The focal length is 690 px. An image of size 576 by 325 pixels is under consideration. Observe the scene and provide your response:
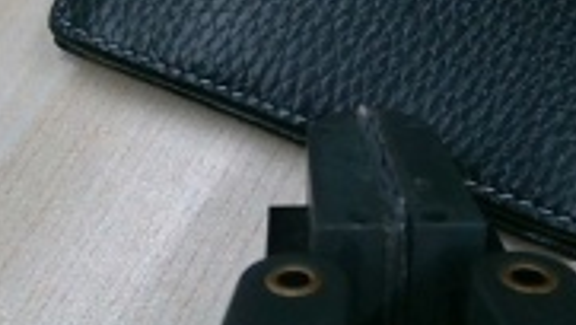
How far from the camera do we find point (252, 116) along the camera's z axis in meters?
0.111

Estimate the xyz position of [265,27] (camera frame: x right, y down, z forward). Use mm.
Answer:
(-4, -22, 112)

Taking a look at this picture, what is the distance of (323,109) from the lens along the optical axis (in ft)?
0.347

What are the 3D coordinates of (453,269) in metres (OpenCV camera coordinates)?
(0.016, 0.010, 0.067)

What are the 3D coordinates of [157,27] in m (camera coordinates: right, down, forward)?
(-0.021, -0.022, 0.112)

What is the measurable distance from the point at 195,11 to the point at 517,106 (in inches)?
2.12

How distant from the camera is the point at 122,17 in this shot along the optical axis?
11.3 cm

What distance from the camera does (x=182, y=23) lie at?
0.112 metres

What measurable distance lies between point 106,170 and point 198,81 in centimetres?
2.3

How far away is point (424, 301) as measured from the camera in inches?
2.71

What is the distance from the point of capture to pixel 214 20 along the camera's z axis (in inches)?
4.42

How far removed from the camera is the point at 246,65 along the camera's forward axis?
11.0 centimetres

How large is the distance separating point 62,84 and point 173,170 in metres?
0.026

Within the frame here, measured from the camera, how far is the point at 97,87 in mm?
122

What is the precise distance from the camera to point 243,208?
114mm
